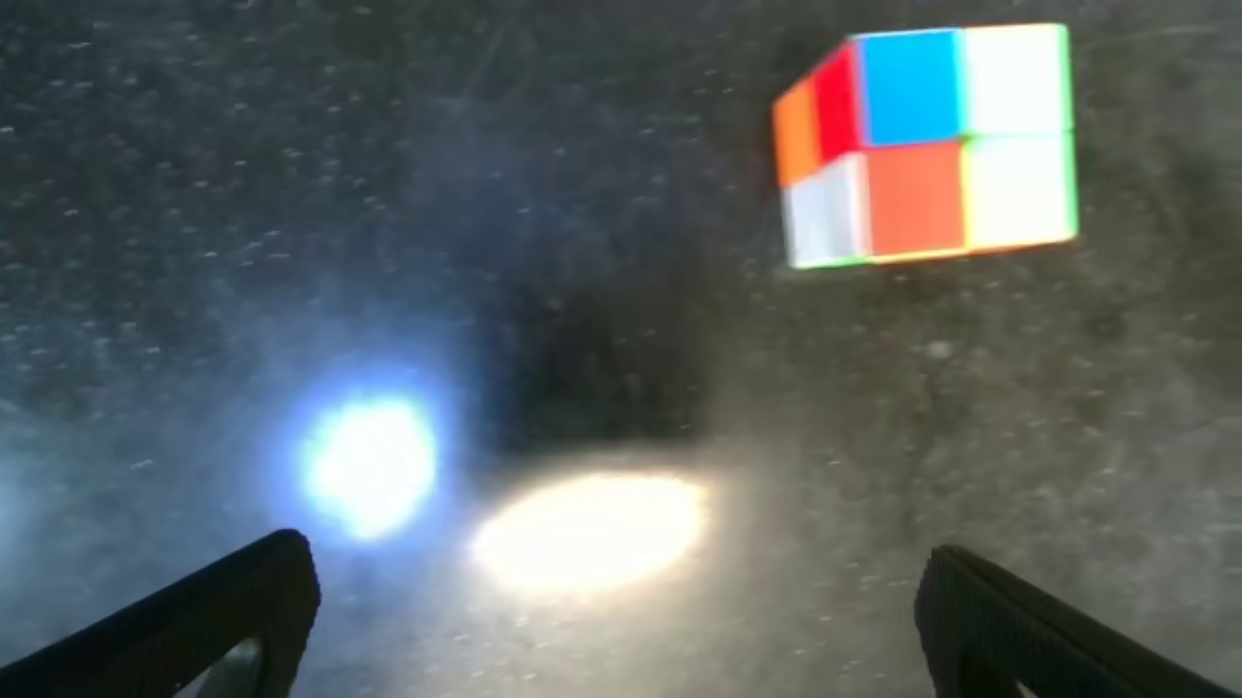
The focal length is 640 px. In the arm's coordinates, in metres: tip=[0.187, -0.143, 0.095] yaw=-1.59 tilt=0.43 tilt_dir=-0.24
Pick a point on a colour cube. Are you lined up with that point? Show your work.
Colour cube: at (924, 123)
Spot straight below the gripper: (592, 433)
Gap right in the image ≈ 0.069 m
Gap up in the image ≈ 0.080 m
Image right, in the arm's axes = (cos(yaw), sin(yaw)) = (cos(-1.59), sin(-1.59)) = (-0.019, -1.000)
Image up, in the arm's axes = (-sin(yaw), cos(yaw)) = (1.000, -0.019)
Move = gap right * image right + gap up * image up = 0.069 * (-0.019, -1.000) + 0.080 * (1.000, -0.019) = (0.079, -0.071) m
New position = tip + move = (0.187, -0.143) + (0.079, -0.071) = (0.266, -0.214) m
Length of the move = sqrt(0.079^2 + (-0.071)^2) = 0.106 m
Lined up (within 0.02 m)? 0.106 >= 0.02, so no
